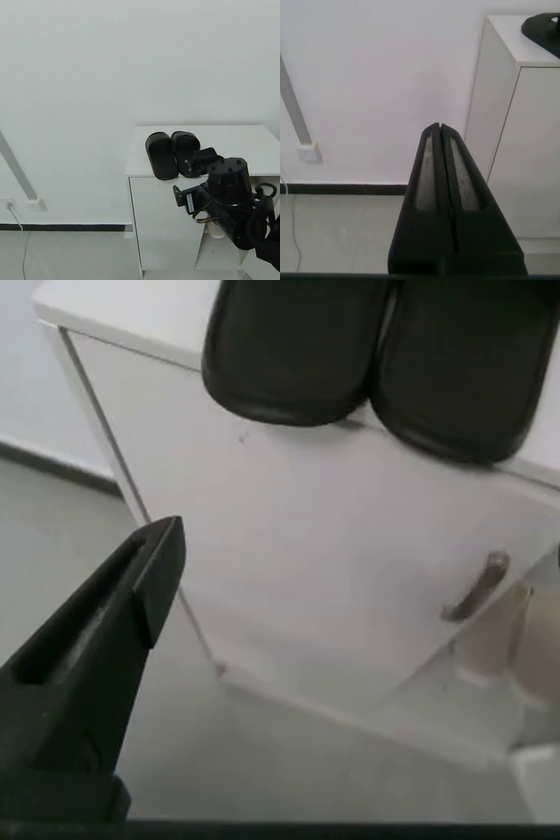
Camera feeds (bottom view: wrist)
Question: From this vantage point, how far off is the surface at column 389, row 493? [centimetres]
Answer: 28.1 centimetres

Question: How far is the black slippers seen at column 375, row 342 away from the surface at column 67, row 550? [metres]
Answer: 0.981 metres

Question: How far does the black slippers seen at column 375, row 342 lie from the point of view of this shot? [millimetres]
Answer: 233 millimetres

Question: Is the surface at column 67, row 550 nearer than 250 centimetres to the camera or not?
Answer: yes

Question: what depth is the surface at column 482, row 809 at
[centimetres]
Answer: 91.4 centimetres

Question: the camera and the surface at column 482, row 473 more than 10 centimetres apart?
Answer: yes

